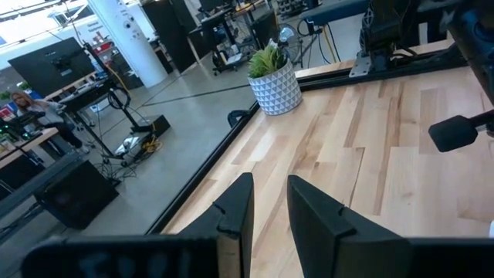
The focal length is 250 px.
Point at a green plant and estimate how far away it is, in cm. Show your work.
Position in the image: (268, 61)
Endpoints: (249, 69), (282, 53)
Size in pixels = sqrt((282 - 249)^2 + (69 - 53)^2) = 37 px
True size ≈ 10.2 cm
Distance = focal length * true size / size in pixels = 250 * 10.2 / 37 = 68.9 cm
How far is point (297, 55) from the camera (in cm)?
337.1
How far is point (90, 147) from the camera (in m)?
3.41
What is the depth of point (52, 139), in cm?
277.9
